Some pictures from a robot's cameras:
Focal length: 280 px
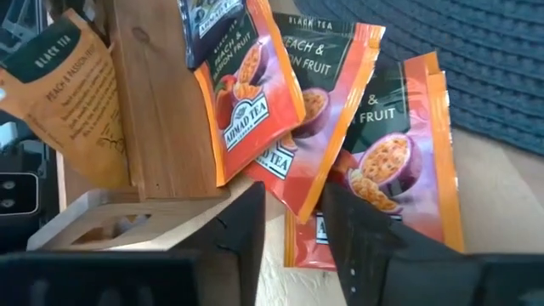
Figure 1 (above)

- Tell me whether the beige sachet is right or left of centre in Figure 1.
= left
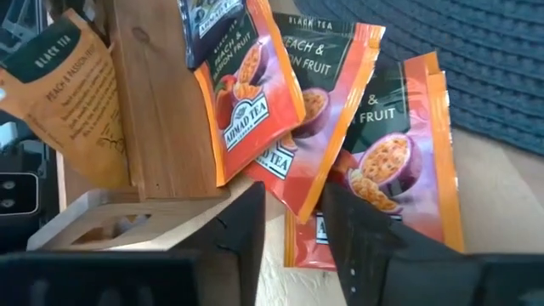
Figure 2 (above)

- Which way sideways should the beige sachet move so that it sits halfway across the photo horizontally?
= right
